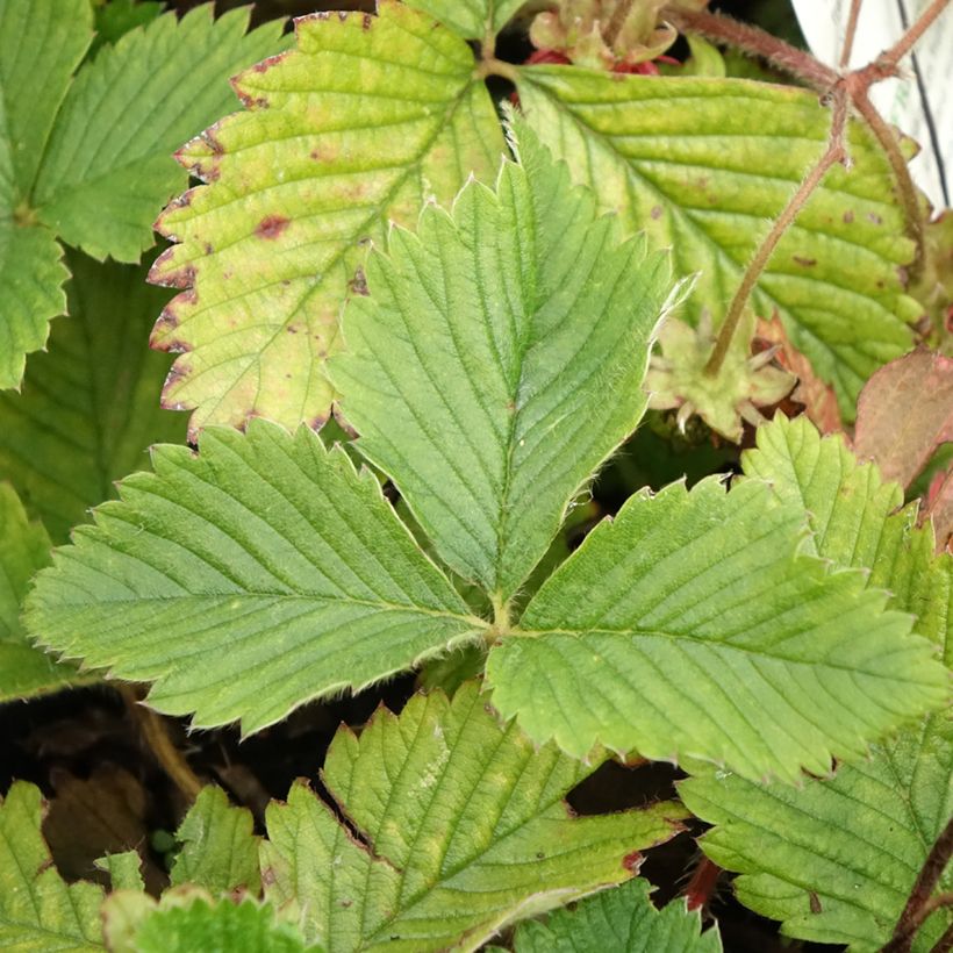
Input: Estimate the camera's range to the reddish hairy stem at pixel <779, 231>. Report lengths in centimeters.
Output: 18.4
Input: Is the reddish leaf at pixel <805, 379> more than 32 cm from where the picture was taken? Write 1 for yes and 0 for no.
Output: 0
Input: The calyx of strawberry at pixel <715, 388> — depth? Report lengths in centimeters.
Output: 19.4
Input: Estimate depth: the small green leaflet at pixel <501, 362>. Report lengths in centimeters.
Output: 17.5
